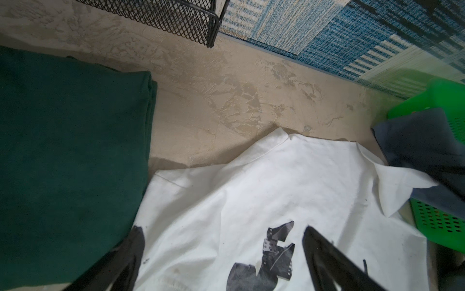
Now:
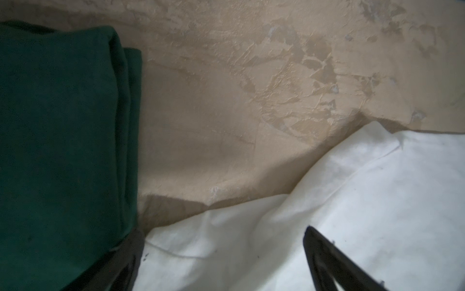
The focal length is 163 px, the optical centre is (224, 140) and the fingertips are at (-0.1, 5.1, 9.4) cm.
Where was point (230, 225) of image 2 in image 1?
[200, 176]
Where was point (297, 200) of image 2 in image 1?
[236, 161]
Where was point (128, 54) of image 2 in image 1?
[153, 83]
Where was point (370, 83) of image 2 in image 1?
[279, 109]
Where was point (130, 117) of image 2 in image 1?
[150, 113]
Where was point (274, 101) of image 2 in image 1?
[226, 113]
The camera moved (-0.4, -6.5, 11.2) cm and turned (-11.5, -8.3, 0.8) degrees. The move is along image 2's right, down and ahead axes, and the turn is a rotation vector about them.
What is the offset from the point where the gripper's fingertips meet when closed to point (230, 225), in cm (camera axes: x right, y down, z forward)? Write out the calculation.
Same point in image 1: (200, 176)
Lens distortion: small
With the camera's turn undone = (200, 176) rotated by (11.5, 8.3, -0.8) degrees = (224, 143)
Shift in y = 143 - 225 = -82 px
Pixels from centre = 143 - 140 = 3 px
Depth = (focal length · move down - pixels from centre · move ahead) / shift = (163 · (-6.5) - 3 · 11.2) / (-82) = (-1059.5 - 33.6) / (-82) = -1093.1 / (-82) = 13.3 cm
Right of the camera ≈ 0.5 cm
Down from the camera ≈ 6.5 cm
From the fingertips = (right, down, depth) - fingertips = (0.5, 6.5, 13.3) - (-0.1, 5.1, 9.4) = (0.6, 1.4, 3.9) cm
Is that point where the fingertips would close? no
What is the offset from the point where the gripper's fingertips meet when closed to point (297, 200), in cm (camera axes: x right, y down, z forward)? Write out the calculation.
Same point in image 1: (236, 161)
Lens distortion: small
With the camera's turn undone = (236, 161) rotated by (11.5, 8.3, -0.8) degrees = (260, 128)
Shift in y = 128 - 200 = -72 px
Pixels from centre = 128 - 140 = -12 px
Depth = (focal length · move down - pixels from centre · move ahead) / shift = (163 · (-6.5) - (-12) · 11.2) / (-72) = (-1059.5 - (-134.4)) / (-72) = -925.1 / (-72) = 12.8 cm
Right of the camera ≈ 5.8 cm
Down from the camera ≈ 4.4 cm
From the fingertips = (right, down, depth) - fingertips = (5.8, 4.4, 12.8) - (-0.1, 5.1, 9.4) = (5.9, -0.7, 3.4) cm
Is that point where the fingertips would close? no
